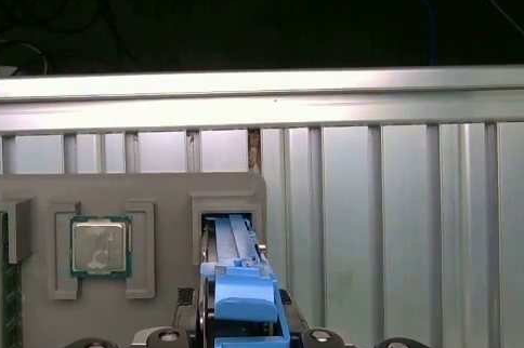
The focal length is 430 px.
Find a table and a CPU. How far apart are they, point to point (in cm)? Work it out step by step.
Table: at (408, 221), depth ≈ 28.6 cm
CPU: at (100, 245), depth ≈ 25.7 cm
Offset across the image ≈ 20.0 cm
Depth offset = 28.6 − 25.7 = 2.9 cm
Total distance = √(offset across the image² + depth offset²) = √(20.0² + 2.9²) = 20.2 cm
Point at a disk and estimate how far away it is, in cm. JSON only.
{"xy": [232, 244], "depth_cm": 18.8}
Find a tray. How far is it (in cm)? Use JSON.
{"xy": [158, 188], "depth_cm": 27.0}
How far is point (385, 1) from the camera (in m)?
1.133
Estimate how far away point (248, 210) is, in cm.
25.0
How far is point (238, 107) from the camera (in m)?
0.282
